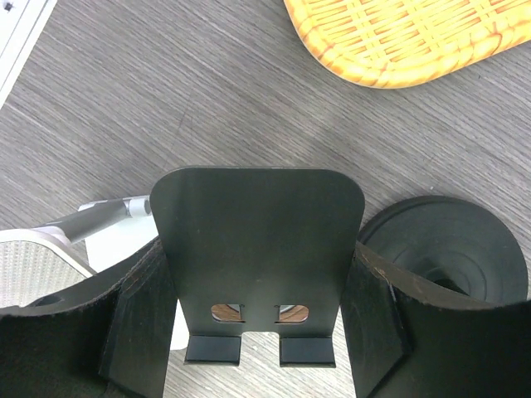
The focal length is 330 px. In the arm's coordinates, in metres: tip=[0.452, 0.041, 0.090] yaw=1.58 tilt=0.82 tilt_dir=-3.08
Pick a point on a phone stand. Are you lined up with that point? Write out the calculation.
Phone stand: pixel (257, 240)
Going straight down, the gripper lands at: (259, 240)
Offset right in the image: about 0.002 m
Offset up in the image: about 0.006 m
Image right, in the arm's axes = (cos(yaw), sin(yaw)) = (cos(1.58), sin(1.58)) = (-0.009, 1.000)
Image up, in the arm's axes = (-sin(yaw), cos(yaw)) = (-1.000, -0.009)
Move = offset right * image right + offset up * image up = 0.002 * (-0.009, 1.000) + 0.006 * (-1.000, -0.009) = (-0.006, 0.002) m
Target = tip + move = (0.452, 0.041) + (-0.006, 0.002) = (0.446, 0.043) m
Length of the move = sqrt((-0.006)^2 + 0.002^2) = 0.006 m
Lined up (within 0.02 m)? 0.006 < 0.02, so yes
